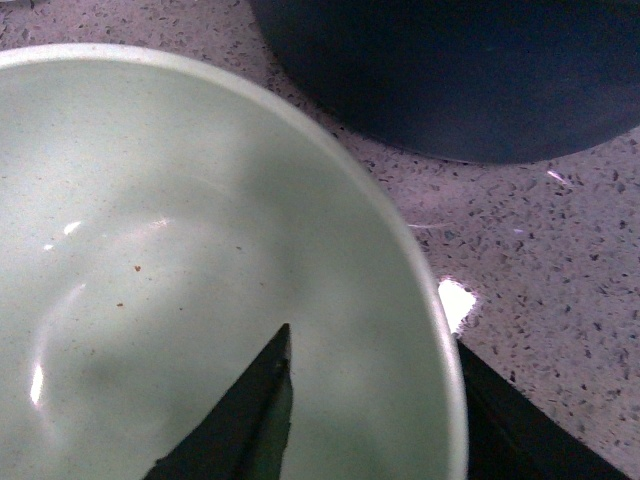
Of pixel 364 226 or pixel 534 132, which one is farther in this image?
pixel 534 132

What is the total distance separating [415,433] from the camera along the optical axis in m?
0.073

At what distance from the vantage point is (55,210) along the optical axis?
108 mm

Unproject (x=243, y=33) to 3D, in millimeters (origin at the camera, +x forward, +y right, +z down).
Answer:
(134, -26, -72)

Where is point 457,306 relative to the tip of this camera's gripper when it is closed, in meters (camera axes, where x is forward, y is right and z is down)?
(0.021, 0.034, -0.004)

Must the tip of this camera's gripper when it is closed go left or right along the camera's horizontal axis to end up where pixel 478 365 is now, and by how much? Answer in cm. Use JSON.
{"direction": "right", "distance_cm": 2.5}

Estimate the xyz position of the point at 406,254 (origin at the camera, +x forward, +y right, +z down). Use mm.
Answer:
(67, 14, 2)

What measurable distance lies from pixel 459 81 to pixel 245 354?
3.56 inches

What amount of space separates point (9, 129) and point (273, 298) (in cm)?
7.5

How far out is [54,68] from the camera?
8.2 cm

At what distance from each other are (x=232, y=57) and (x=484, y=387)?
12.3 centimetres

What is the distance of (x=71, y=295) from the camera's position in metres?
0.118

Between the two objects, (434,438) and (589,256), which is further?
(589,256)

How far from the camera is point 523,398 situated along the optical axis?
72 mm

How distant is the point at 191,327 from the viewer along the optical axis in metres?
0.119

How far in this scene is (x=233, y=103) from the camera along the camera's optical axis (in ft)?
0.264

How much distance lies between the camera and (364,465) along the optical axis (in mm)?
89

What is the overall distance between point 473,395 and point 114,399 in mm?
101

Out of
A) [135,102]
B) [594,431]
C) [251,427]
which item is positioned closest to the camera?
[251,427]

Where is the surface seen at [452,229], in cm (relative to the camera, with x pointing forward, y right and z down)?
(12.5, 4.1, -0.5)

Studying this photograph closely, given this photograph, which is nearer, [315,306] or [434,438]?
[434,438]

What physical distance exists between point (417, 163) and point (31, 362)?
130mm

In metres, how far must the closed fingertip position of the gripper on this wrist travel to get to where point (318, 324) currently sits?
0.010

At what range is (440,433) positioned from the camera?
67 millimetres

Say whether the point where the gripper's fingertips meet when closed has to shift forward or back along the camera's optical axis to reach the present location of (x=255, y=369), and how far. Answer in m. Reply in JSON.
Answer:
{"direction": "back", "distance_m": 0.020}

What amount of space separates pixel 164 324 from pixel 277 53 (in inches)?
3.53

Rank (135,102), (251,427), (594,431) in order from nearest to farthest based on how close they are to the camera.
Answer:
(251,427) < (135,102) < (594,431)
